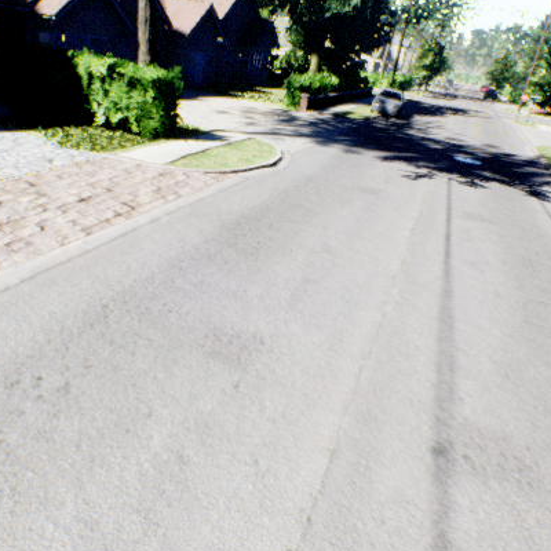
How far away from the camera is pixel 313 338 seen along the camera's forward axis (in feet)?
18.7

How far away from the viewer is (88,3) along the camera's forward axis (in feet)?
61.8

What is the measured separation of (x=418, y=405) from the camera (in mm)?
4945

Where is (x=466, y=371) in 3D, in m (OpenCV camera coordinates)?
(2.30, 1.11, 5.58)

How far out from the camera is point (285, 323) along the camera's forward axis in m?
5.89

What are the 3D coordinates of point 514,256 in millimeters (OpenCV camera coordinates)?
(4869, -437, 9102)

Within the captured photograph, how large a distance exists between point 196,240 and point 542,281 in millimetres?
6307

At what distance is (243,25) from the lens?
34.0 metres

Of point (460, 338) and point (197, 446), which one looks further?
point (460, 338)

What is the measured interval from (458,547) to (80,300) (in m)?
4.64

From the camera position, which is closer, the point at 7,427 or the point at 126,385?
the point at 7,427

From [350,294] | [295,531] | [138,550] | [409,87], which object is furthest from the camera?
[409,87]

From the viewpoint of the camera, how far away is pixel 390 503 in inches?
154

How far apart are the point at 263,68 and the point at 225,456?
129 feet

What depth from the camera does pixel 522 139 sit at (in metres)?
26.9

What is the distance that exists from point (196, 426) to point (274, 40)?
39.4 meters

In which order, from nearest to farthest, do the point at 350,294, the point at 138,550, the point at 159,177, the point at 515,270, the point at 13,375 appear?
1. the point at 138,550
2. the point at 13,375
3. the point at 350,294
4. the point at 515,270
5. the point at 159,177

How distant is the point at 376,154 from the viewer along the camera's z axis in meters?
16.4

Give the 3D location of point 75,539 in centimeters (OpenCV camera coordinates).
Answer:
(-138, 177, 328)

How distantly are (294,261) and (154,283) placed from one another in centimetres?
238

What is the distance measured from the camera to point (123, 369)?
4.72 meters

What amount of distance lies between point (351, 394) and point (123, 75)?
12.2 m

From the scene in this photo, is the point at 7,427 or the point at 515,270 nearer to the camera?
the point at 7,427
